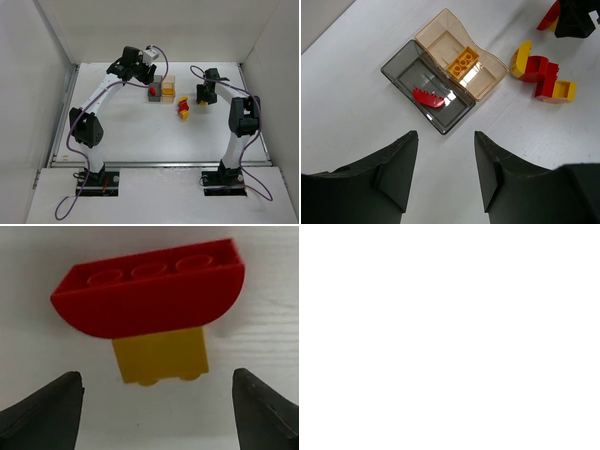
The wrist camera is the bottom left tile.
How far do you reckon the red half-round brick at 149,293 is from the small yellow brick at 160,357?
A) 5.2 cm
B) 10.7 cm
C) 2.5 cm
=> C
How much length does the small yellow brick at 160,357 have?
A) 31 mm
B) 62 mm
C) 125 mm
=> A
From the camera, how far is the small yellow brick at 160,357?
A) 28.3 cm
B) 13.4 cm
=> B
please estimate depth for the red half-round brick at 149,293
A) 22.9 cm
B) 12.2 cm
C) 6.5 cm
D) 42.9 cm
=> B
